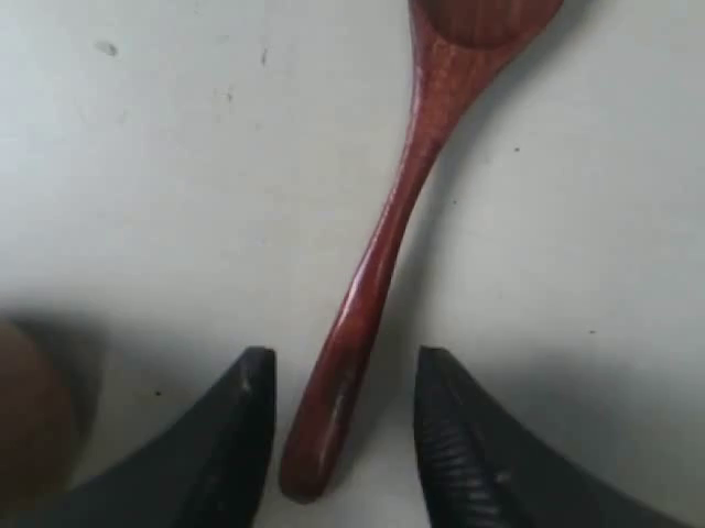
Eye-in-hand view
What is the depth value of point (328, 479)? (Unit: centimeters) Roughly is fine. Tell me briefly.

I'd say 15cm.

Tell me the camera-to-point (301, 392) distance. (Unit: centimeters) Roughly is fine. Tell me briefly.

Depth: 15cm.

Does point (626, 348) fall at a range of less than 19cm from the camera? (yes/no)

yes

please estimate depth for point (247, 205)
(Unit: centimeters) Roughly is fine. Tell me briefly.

Looks like 15cm.

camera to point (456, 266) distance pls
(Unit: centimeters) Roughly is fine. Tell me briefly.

It's about 15cm away.

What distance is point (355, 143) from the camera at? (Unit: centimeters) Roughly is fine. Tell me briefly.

Estimated at 15cm.

